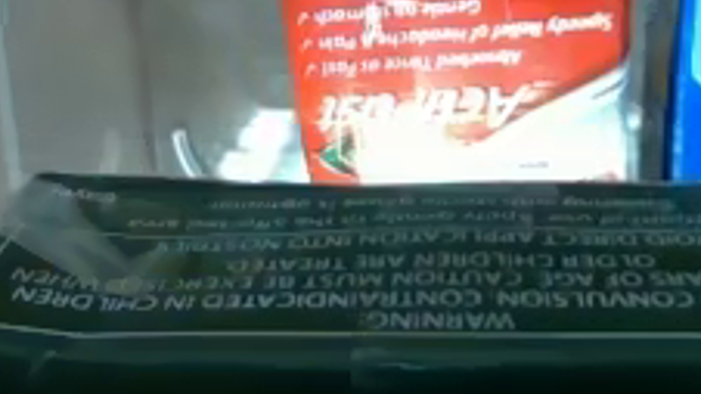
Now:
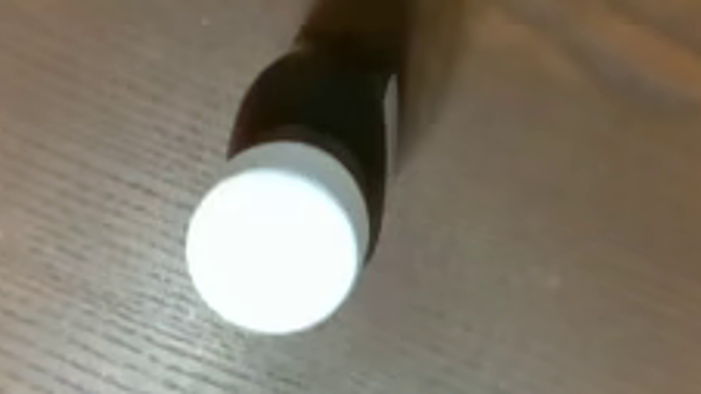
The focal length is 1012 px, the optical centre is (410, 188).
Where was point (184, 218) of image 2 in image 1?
out of view
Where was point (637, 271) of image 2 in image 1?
out of view
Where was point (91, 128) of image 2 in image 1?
out of view
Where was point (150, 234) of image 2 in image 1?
out of view
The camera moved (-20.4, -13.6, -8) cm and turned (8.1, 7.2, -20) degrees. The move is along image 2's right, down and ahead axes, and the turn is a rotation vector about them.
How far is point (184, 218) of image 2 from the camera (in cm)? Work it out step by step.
Same point in image 1: out of view, so can't triangulate
Depth ~ 28.2 cm
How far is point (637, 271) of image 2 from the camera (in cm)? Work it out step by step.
Same point in image 1: out of view, so can't triangulate
Depth ~ 28.2 cm
